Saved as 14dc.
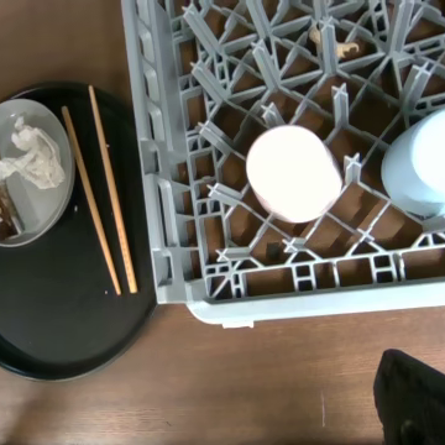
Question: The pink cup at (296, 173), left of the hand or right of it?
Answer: right

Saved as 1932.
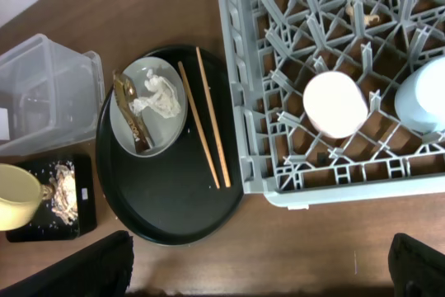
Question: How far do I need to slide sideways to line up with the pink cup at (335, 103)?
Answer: right 3.1 inches

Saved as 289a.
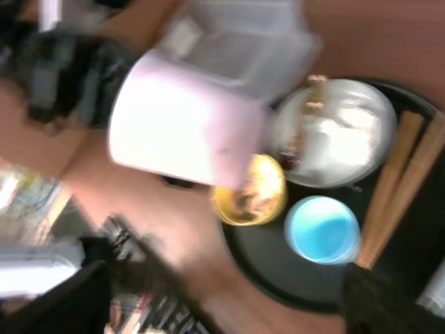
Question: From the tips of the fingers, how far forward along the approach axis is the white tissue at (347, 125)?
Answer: 13.8 inches

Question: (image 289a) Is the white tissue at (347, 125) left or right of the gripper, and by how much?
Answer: right 7.0 inches

